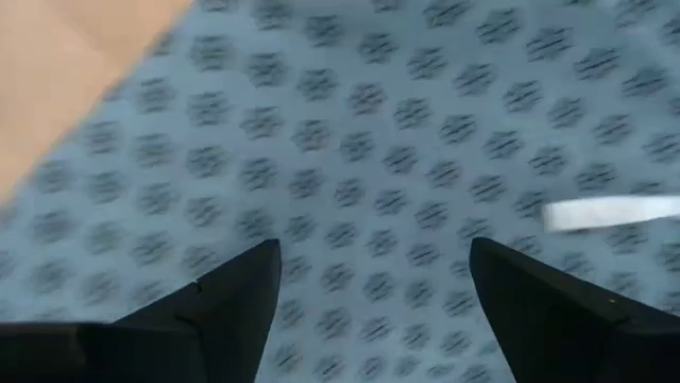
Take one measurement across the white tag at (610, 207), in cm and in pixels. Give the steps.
Physical span: about 1.2 cm
Opposite edges: (609, 196), (613, 225)
Apparent span = sqrt((613 - 609)^2 + (225 - 196)^2) = 29 px
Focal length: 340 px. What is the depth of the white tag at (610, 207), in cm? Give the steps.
Depth = focal length * physical span / apparent span = 340 * 1.2 / 29 = 14.1 cm
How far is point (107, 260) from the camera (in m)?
0.126
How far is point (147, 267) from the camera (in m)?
0.127
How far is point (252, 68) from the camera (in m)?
0.120
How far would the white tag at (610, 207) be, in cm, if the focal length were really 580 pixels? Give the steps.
Depth = focal length * physical span / apparent span = 580 * 1.2 / 29 = 24.0 cm
